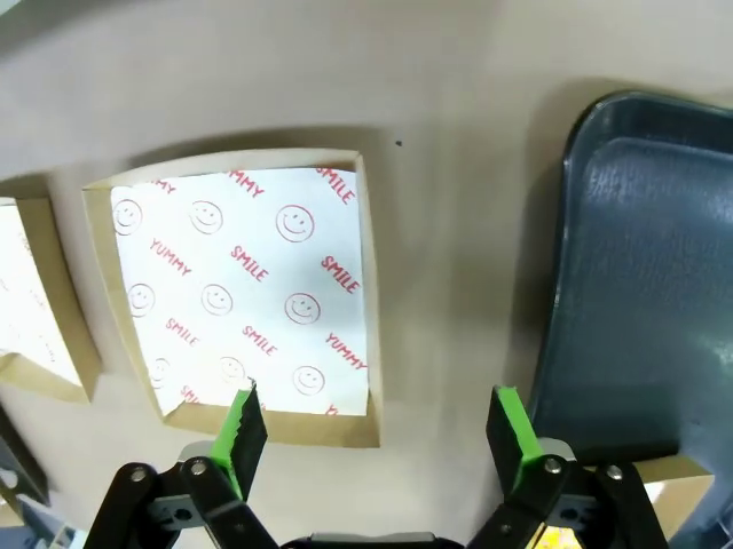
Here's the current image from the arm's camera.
Depth reading at the point at (594,503) (cm)?
8.1
Depth reading at the point at (142,372) (cm)?
20.5
Depth reading at the empty lined box near (239,286) (cm)?
20.2
Depth reading at the point at (661,252) (cm)?
16.3
Depth reading at the point at (543,317) (cm)?
19.0
